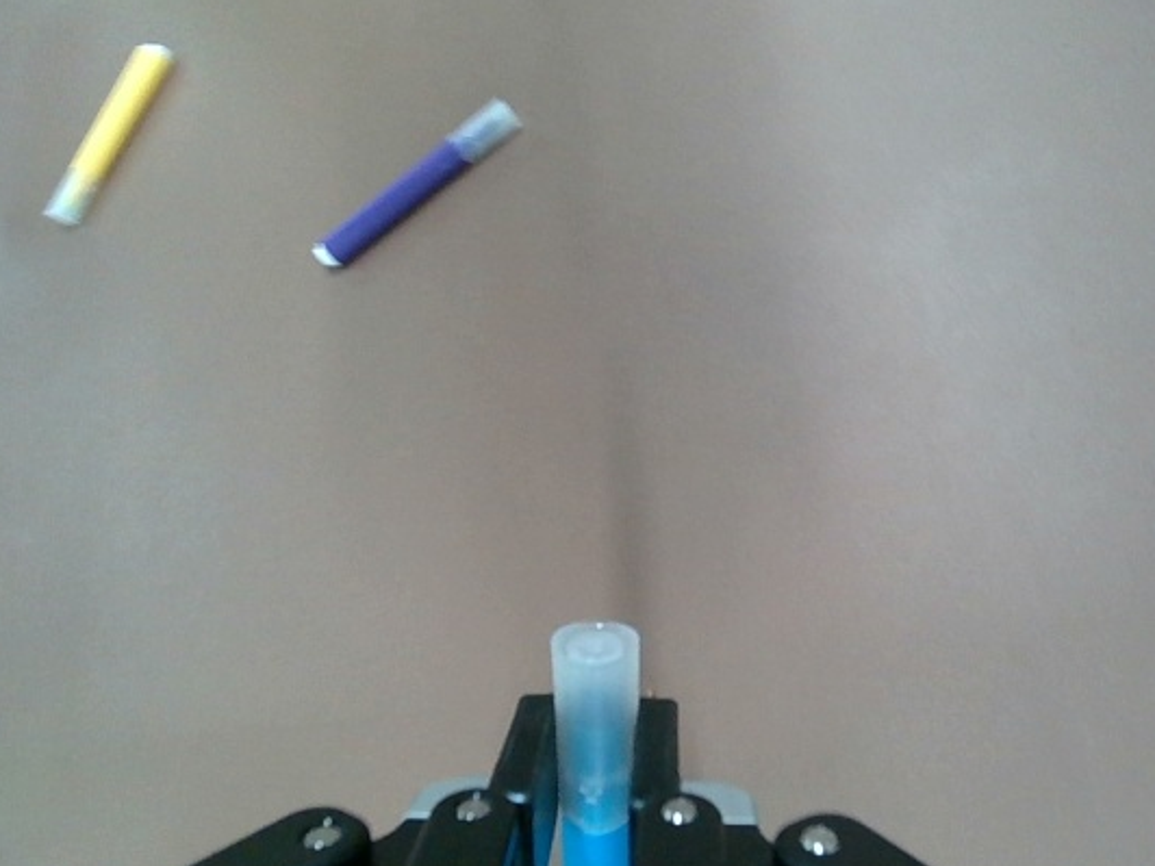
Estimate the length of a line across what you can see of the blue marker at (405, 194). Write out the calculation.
Physical size: about 13.4 cm
Edge pixels: (322, 261), (512, 109)
Size in the image = sqrt((512 - 322)^2 + (261 - 109)^2) = 243 px
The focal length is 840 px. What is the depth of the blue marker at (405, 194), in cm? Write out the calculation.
Distance from the camera = focal length * physical size / size in the image = 840 * 13.4 / 243 = 46.3 cm
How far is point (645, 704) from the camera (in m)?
0.15
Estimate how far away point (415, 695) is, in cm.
38.8
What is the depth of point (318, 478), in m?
0.44
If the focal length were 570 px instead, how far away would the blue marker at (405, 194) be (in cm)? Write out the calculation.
Distance from the camera = focal length * physical size / size in the image = 570 * 13.4 / 243 = 31.4 cm
